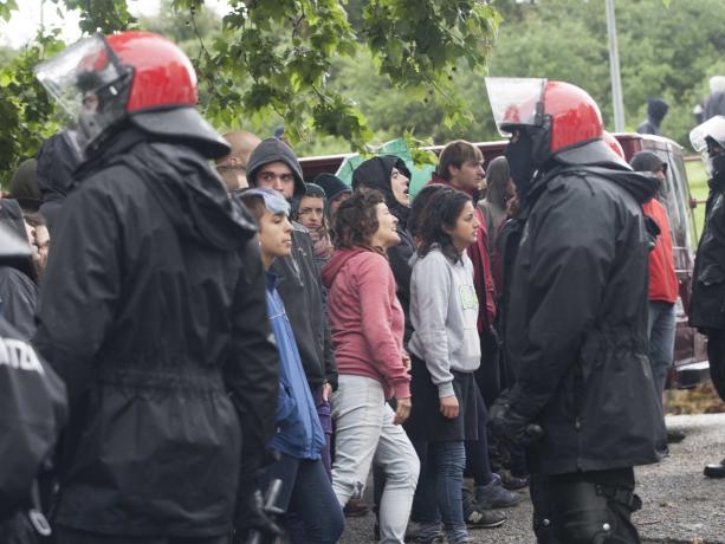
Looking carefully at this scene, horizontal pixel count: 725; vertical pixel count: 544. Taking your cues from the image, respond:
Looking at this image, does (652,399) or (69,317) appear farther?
(652,399)

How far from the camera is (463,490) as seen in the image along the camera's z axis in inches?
538

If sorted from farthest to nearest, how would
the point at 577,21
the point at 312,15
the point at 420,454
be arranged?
the point at 577,21, the point at 312,15, the point at 420,454

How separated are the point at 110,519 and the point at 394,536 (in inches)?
210

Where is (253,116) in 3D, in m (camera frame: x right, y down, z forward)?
(-0.76, -1.08, 16.85)

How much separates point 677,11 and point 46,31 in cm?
3792

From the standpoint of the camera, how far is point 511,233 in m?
8.95

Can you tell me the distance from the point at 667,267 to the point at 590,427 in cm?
774

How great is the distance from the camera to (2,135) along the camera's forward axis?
55.2ft

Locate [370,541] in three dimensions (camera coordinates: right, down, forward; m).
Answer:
(0.04, 1.44, 12.97)

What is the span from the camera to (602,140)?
29.3 ft

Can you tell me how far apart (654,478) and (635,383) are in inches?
306

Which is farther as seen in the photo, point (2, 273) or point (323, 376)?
point (323, 376)

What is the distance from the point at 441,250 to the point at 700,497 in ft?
11.1

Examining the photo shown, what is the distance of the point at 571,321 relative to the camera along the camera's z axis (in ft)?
26.7

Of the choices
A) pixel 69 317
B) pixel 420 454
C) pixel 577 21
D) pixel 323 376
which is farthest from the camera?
pixel 577 21

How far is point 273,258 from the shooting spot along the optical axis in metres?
9.23

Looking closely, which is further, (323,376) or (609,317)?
(323,376)

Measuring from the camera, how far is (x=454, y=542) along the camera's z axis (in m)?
11.6

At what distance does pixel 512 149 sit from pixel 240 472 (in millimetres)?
2683

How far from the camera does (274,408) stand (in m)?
6.85

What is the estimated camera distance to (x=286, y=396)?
8604mm

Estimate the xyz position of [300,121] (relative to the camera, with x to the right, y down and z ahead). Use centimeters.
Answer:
(-43, -106, 1695)
